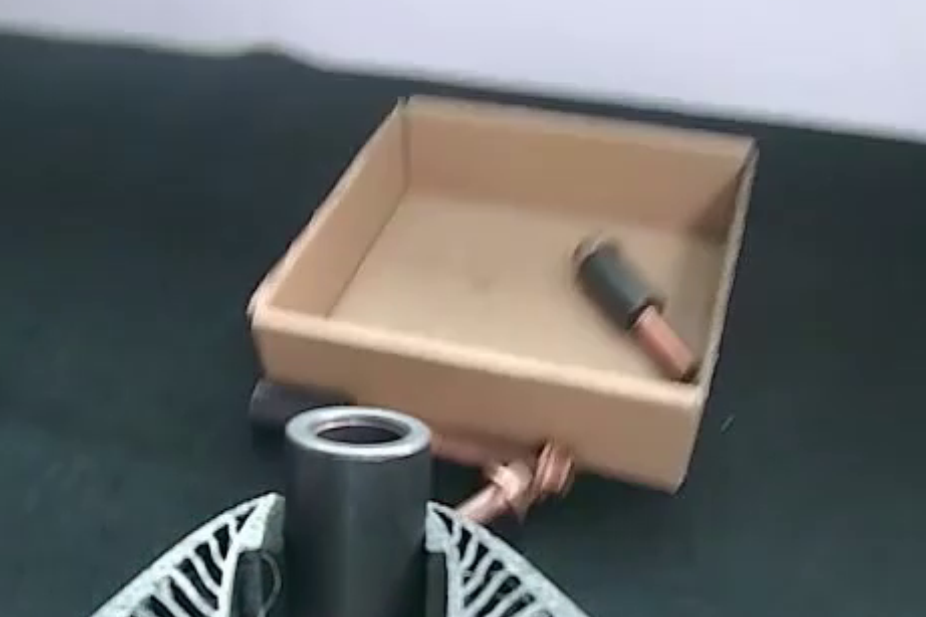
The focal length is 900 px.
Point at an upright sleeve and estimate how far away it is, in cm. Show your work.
Location: (356, 587)
Edges: (287, 558), (421, 557)
Size in the image = √((421 − 287)² + (558 − 557)²) = 134 px
Real size ≈ 1.8 cm
Distance from the camera = focal length × real size / size in the image = 900 × 1.8 / 134 = 12.1 cm
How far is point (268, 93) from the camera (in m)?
0.530
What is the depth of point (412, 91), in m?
0.522
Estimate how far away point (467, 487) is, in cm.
31.0
